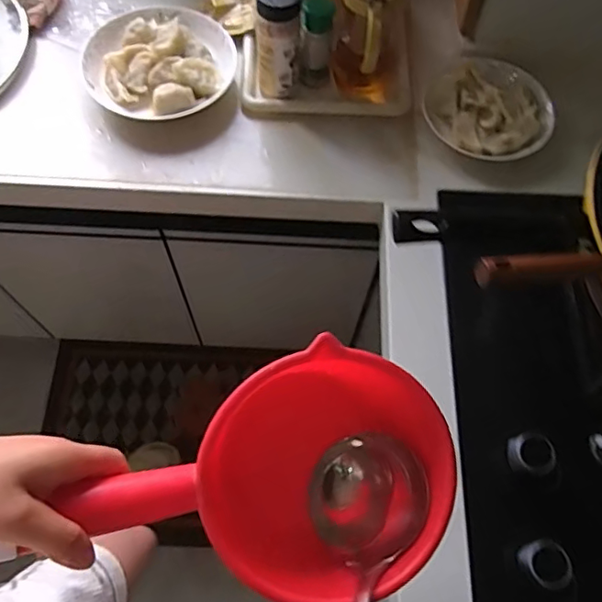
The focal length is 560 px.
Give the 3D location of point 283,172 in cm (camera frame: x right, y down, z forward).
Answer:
(-2.4, -16.9, 74.0)

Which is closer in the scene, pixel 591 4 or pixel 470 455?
pixel 591 4

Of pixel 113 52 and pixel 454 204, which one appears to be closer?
pixel 454 204

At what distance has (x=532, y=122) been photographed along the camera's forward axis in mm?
737

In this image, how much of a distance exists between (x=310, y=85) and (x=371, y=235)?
8.95 inches

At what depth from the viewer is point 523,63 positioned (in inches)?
30.26

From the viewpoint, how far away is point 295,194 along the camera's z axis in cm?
72.4

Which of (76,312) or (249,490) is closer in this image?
(249,490)

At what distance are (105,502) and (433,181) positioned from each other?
0.536 meters

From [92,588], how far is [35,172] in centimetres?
51.0

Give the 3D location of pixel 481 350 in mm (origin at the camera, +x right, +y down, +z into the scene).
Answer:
(260, 71, 810)

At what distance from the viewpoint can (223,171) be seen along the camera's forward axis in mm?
746

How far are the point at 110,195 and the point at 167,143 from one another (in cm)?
10.6

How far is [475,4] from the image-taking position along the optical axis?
0.758 meters

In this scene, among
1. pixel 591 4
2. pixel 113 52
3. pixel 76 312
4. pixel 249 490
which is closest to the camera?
pixel 249 490

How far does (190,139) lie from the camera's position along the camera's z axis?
77.3 cm

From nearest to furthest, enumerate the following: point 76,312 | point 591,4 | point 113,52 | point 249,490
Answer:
point 249,490, point 591,4, point 113,52, point 76,312

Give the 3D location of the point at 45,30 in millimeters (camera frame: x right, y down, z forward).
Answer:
(-385, -407, 844)

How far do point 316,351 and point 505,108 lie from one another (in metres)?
0.538

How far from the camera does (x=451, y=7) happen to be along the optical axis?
2.835ft

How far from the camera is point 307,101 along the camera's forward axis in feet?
2.553

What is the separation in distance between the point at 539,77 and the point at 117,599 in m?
0.865

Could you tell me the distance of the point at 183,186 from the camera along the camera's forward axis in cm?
72.8
